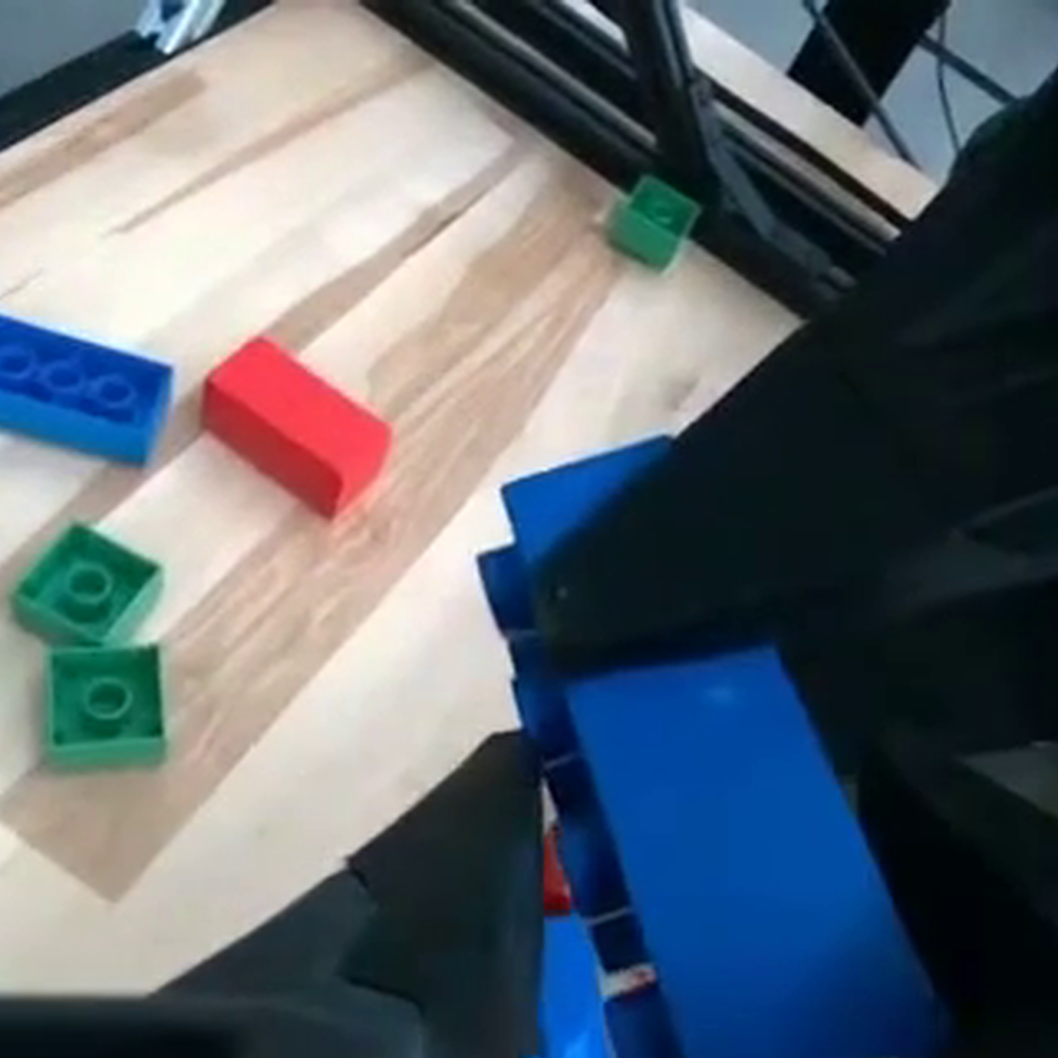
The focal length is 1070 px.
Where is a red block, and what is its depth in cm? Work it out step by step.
Location: (288, 423)
Edges: (218, 370), (370, 480)
Apparent span = √((370 − 218)² + (480 − 370)²) = 188 px
True span ≈ 6.5 cm
Distance = focal length × true span / apparent span = 1070 × 6.5 / 188 = 37.0 cm
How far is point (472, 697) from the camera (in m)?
0.379
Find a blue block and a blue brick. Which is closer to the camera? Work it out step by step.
Blue block: pixel (37, 383), depth ≈ 35.7 cm
Blue brick: pixel (802, 1003), depth ≈ 7.8 cm
Compare the depths: 7.8 < 35.7
Closer to the camera: blue brick
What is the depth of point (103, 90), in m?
0.452
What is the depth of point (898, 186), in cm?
62.2
